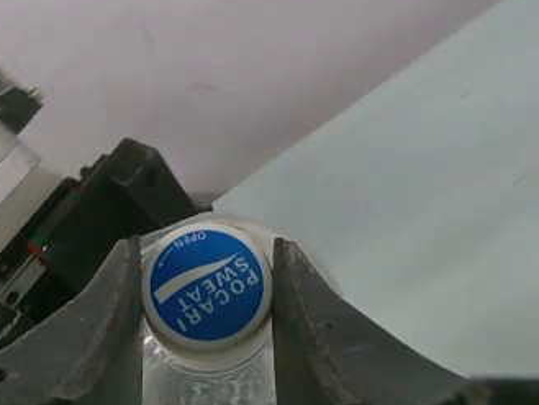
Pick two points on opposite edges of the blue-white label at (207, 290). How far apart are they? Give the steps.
True size ≈ 2.3 cm
Endpoints: (189, 234), (224, 338)
Size in the image = √((224 − 189)² + (338 − 234)²) = 110 px
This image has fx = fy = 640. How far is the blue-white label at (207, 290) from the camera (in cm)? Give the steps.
Depth = focal length × true size ÷ size in the image = 640 × 2.3 ÷ 110 = 13.4 cm
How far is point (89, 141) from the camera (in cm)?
84.4
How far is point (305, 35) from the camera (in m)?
0.80
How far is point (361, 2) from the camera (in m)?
0.79
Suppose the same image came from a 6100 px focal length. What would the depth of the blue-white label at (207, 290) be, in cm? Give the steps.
Depth = focal length × true size ÷ size in the image = 6100 × 2.3 ÷ 110 = 127.5 cm
